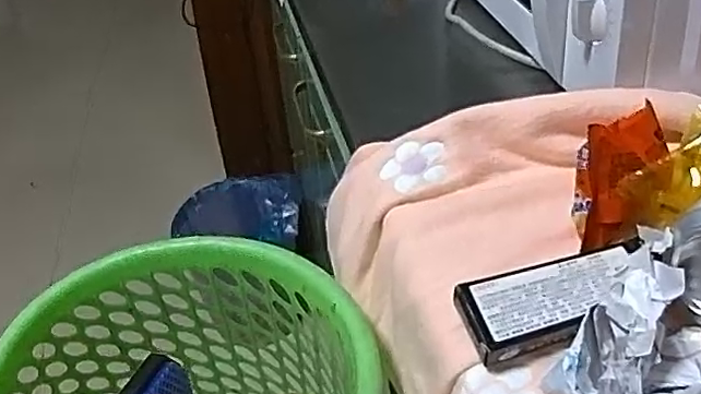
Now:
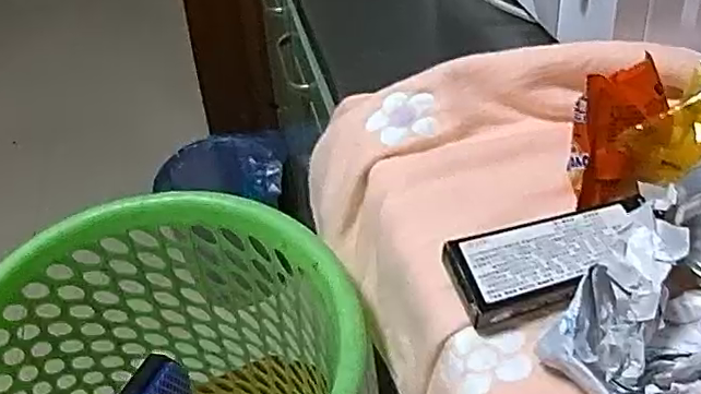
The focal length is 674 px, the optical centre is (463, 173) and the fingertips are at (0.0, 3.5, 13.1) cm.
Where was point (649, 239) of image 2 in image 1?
[644, 281]
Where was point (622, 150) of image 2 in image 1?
[623, 194]
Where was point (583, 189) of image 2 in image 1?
[587, 232]
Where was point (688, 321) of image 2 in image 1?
[685, 355]
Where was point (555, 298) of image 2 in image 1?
[559, 336]
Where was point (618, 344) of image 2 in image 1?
[617, 378]
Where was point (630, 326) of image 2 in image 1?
[628, 362]
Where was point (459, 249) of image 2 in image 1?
[469, 291]
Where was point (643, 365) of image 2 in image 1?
out of view
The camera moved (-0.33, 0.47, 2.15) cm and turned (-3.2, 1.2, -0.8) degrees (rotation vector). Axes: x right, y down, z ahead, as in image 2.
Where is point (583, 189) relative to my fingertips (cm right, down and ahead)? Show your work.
Match in image 1: (587, 232)
Lens distortion: small
Corrected for the turn = (587, 232) rotated by (3.2, -1.2, 0.8) degrees = (571, 196)
Shift in x = 571 - 583 = -12 px
Pixels from centre = 571 - 463 = 108 px
Depth = (focal length · move right - pixels from centre · move ahead) / shift = (674 · (-0.33) - 108 · 2.15) / (-12) = (-222.42 - 232.2) / (-12) = -454.62 / (-12) = 37.9 cm
Right of the camera = (x - centre x) · depth / focal length = (583 - 463) · 37.9 / 674 = 6.7 cm
Down from the camera = (y - centre y) · depth / focal length = (189 - 173) · 37.9 / 674 = 0.9 cm
From the fingertips = (right, down, depth) - fingertips = (6.7, 0.9, 37.9) - (0.0, 3.5, 13.1) = (6.7, -2.6, 24.8) cm
Between the fingers? no
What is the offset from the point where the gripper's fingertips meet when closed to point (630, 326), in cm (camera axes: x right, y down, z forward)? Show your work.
Match in image 1: (628, 362)
Lens distortion: small
Corrected for the turn = (628, 362) rotated by (3.2, -1.2, 0.8) degrees = (609, 323)
Shift in x = 609 - 630 = -21 px
Pixels from centre = 609 - 463 = 146 px
Depth = (focal length · move right - pixels from centre · move ahead) / shift = (674 · (-0.33) - 146 · 2.15) / (-21) = (-222.42 - 313.9) / (-21) = -536.32 / (-21) = 25.5 cm
Right of the camera ≈ 6.6 cm
Down from the camera ≈ 6.0 cm
From the fingertips = (right, down, depth) - fingertips = (6.6, 6.0, 25.5) - (0.0, 3.5, 13.1) = (6.6, 2.5, 12.4) cm
Between the fingers? no
